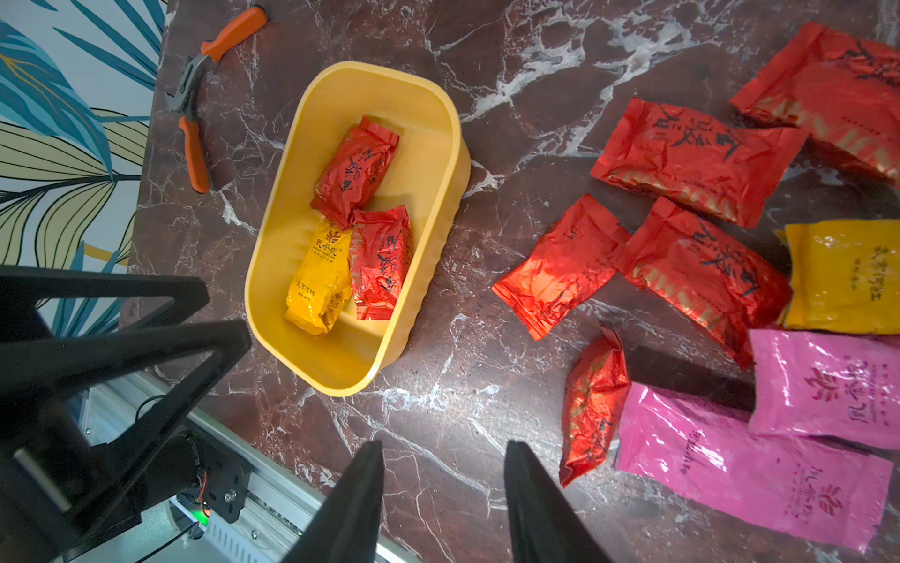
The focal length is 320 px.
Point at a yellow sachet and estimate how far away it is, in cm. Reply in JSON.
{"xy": [320, 290], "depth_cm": 29.4}
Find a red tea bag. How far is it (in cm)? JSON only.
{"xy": [570, 264], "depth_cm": 23.0}
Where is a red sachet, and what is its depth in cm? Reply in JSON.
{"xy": [682, 259], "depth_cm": 20.1}
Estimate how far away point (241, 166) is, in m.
0.407
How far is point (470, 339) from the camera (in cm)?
28.4
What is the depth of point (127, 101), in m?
0.512
